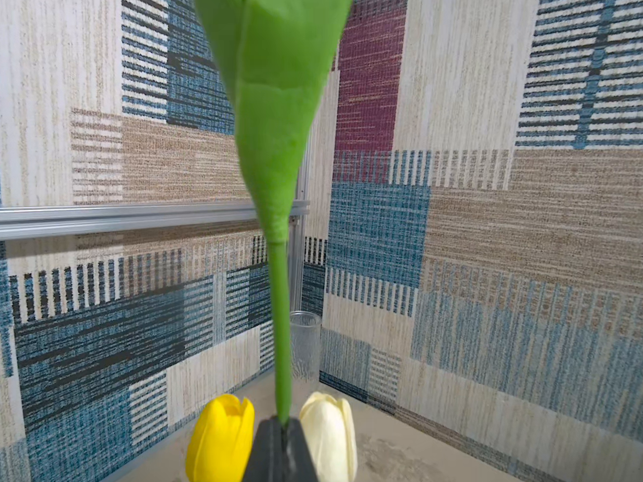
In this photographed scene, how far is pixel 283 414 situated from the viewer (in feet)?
0.300

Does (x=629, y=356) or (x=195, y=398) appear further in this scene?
(x=195, y=398)

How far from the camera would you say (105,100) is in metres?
0.412

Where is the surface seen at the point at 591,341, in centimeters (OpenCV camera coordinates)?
(41.2, 14.6, 57.2)

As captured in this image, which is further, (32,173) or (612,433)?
(612,433)

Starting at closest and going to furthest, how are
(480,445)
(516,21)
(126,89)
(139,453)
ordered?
(126,89)
(139,453)
(516,21)
(480,445)

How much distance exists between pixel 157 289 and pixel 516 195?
0.619 meters

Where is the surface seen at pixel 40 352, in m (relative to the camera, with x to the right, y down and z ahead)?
(-0.372, 0.139, 0.392)

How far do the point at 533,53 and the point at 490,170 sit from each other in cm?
17.0

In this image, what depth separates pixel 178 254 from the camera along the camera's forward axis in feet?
1.829

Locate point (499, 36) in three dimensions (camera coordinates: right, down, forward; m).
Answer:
(0.281, -0.307, 0.582)

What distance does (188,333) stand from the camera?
23.74 inches

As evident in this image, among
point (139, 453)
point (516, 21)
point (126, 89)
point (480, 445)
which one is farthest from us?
point (480, 445)

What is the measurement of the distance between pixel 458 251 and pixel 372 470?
0.389 m

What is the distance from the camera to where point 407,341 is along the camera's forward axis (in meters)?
0.728

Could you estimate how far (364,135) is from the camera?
0.721 m

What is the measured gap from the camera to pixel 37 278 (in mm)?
379

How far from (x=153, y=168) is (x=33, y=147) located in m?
0.157

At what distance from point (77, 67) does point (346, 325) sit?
2.214 ft

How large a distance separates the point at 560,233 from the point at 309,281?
19.57 inches

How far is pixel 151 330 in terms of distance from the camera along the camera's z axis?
1.753 feet

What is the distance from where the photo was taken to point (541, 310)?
1.968 feet

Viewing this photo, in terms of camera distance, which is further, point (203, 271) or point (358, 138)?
point (358, 138)
